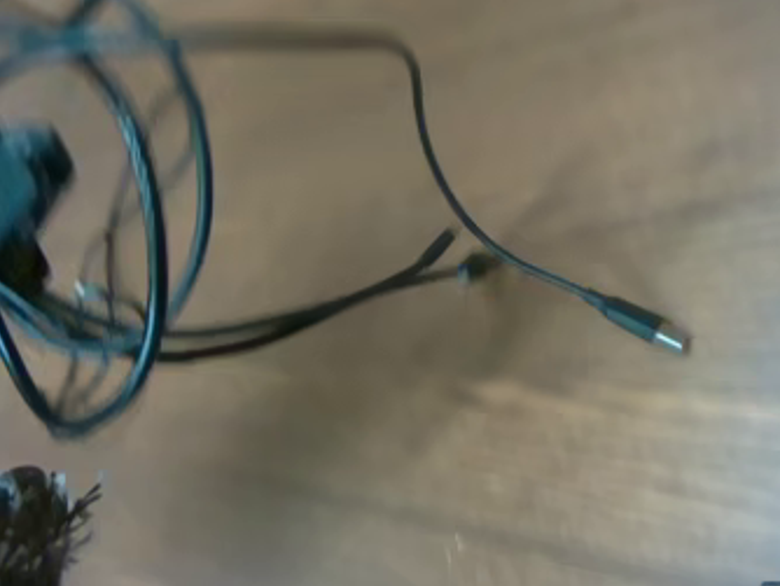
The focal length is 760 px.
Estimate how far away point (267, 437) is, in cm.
52.2
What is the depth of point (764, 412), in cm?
31.5
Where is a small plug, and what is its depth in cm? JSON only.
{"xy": [631, 316], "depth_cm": 36.6}
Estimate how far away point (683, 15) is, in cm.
39.6
